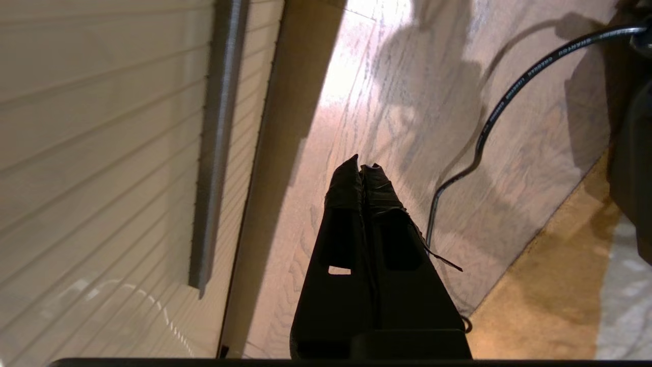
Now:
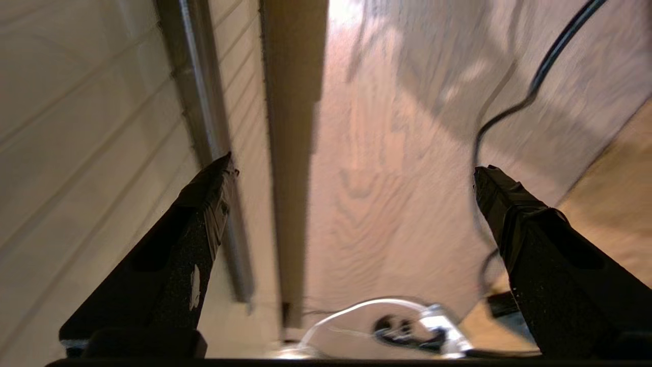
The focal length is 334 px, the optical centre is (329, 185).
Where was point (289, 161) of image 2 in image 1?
[265, 189]
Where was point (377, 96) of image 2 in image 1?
[356, 143]
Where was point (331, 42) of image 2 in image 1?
[326, 90]
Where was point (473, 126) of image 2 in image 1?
[434, 187]
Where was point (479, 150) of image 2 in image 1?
[436, 211]
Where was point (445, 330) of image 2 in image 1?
out of view
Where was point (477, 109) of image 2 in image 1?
[438, 172]
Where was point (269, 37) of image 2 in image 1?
[275, 75]
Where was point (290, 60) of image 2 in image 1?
[288, 97]
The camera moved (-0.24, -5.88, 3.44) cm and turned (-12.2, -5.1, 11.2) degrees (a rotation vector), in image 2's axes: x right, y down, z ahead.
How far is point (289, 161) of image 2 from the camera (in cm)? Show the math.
Match in image 1: (265, 189)
Lens distortion: small
Corrected for the turn = (265, 189) rotated by (12.2, 5.1, -11.2) degrees = (290, 127)
Shift in y = 127 - 161 = -34 px
Pixels from centre = 127 - 185 = -58 px
Depth = (focal length × move down - pixels from centre × move ahead) / shift = (334 × (-5.88) - (-58) × 3.44) / (-34) = (-1963.92 - (-199.52)) / (-34) = -1764.4 / (-34) = 51.9 cm
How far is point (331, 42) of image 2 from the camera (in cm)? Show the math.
Match in image 1: (326, 90)
Lens distortion: small
Corrected for the turn = (326, 90) rotated by (12.2, 5.1, -11.2) degrees = (329, 7)
Shift in y = 7 - 42 = -35 px
Pixels from centre = 7 - 185 = -178 px
Depth = (focal length × move down - pixels from centre × move ahead) / shift = (334 × (-5.88) - (-178) × 3.44) / (-35) = (-1963.92 - (-612.32)) / (-35) = -1351.6 / (-35) = 38.6 cm
